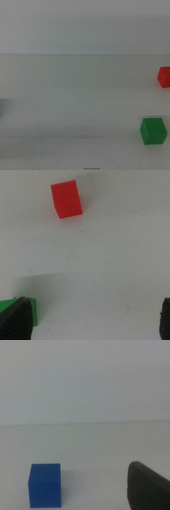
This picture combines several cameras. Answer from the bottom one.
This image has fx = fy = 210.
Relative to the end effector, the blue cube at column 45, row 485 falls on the left.
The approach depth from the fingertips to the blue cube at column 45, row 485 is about 16.7 cm.
